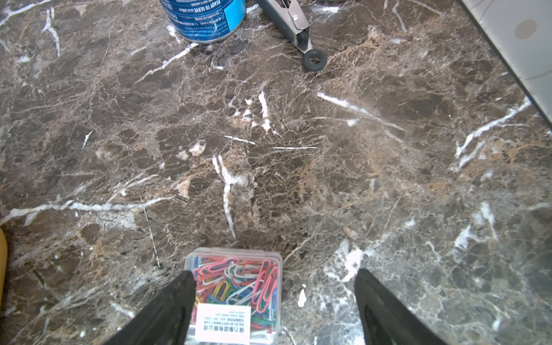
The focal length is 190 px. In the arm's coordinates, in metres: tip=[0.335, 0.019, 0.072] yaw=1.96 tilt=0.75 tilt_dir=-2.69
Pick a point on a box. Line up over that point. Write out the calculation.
Box: pixel (231, 272)
Going straight down, the gripper lands at: (279, 267)
Offset right in the image ≈ -0.034 m
Offset up in the image ≈ -0.004 m
Image right, in the arm's axes = (cos(yaw), sin(yaw)) = (cos(1.96), sin(1.96)) = (-0.379, 0.925)
Image up, in the arm's axes = (-sin(yaw), cos(yaw)) = (-0.925, -0.379)
Move = offset right × image right + offset up × image up = -0.034 × (-0.379, 0.925) + (-0.004) × (-0.925, -0.379) = (0.017, -0.030) m
Goal = tip + move = (0.335, 0.019) + (0.017, -0.030) = (0.352, -0.011) m
Distance to move = √(0.017² + (-0.030)²) = 0.034 m
Lined up before the move (within 0.02 m)? 0.034 ≥ 0.02, so no
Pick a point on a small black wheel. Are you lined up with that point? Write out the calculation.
Small black wheel: pixel (315, 59)
Going straight down, the gripper lands at: (279, 267)
Offset right in the image ≈ 0.034 m
Offset up in the image ≈ 0.176 m
Image right, in the arm's axes = (cos(yaw), sin(yaw)) = (cos(1.96), sin(1.96)) = (-0.379, 0.925)
Image up, in the arm's axes = (-sin(yaw), cos(yaw)) = (-0.925, -0.379)
Move = offset right × image right + offset up × image up = 0.034 × (-0.379, 0.925) + 0.176 × (-0.925, -0.379) = (-0.176, -0.035) m
Goal = tip + move = (0.335, 0.019) + (-0.176, -0.035) = (0.159, -0.016) m
Distance to move = √((-0.176)² + (-0.035)²) = 0.179 m
Lined up (within 0.02 m)? 0.179 ≥ 0.02, so no
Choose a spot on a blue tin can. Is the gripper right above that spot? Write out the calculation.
Blue tin can: pixel (205, 20)
Going straight down, the gripper lands at: (279, 267)
Offset right in the image ≈ -0.070 m
Offset up in the image ≈ 0.201 m
Image right, in the arm's axes = (cos(yaw), sin(yaw)) = (cos(1.96), sin(1.96)) = (-0.379, 0.925)
Image up, in the arm's axes = (-sin(yaw), cos(yaw)) = (-0.925, -0.379)
Move = offset right × image right + offset up × image up = -0.070 × (-0.379, 0.925) + 0.201 × (-0.925, -0.379) = (-0.159, -0.141) m
Goal = tip + move = (0.335, 0.019) + (-0.159, -0.141) = (0.176, -0.122) m
Distance to move = √((-0.159)² + (-0.141)²) = 0.213 m
Lined up (within 0.02 m)? 0.213 ≥ 0.02, so no
